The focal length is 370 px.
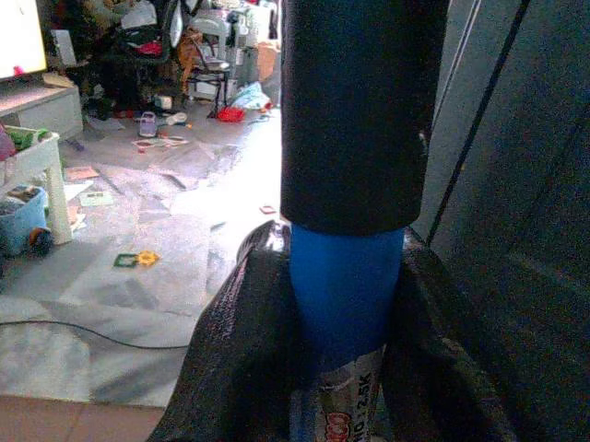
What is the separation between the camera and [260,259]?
72 mm

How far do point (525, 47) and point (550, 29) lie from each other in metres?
0.032

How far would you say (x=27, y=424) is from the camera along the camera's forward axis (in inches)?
32.40

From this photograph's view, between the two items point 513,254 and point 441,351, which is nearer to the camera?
point 441,351

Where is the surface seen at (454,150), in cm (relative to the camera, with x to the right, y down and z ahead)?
(25.7, -10.8, 60.6)

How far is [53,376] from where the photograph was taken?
92.0 cm

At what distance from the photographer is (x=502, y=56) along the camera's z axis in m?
0.532

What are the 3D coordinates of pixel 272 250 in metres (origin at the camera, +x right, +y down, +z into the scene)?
(-0.005, 0.006, 0.075)

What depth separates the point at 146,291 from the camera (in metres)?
1.223

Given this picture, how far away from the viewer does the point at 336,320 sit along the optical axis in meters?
0.066

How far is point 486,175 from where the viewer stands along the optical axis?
0.587 metres

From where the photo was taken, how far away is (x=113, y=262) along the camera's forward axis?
131.5 cm

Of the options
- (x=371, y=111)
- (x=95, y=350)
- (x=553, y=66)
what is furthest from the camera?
(x=95, y=350)

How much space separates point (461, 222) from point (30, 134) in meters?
1.248

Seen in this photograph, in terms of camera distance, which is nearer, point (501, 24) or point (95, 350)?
point (501, 24)

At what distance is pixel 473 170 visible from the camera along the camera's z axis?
23.57 inches

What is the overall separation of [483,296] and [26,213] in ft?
4.563

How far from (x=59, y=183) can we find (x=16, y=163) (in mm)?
237

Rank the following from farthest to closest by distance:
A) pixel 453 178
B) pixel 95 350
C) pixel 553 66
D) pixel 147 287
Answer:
pixel 147 287 > pixel 95 350 > pixel 453 178 > pixel 553 66

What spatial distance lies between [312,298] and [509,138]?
1.946 feet

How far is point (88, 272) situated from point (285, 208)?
1388mm

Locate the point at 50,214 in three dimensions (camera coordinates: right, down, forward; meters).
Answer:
(-0.863, -0.012, 1.311)

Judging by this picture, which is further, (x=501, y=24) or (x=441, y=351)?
(x=501, y=24)
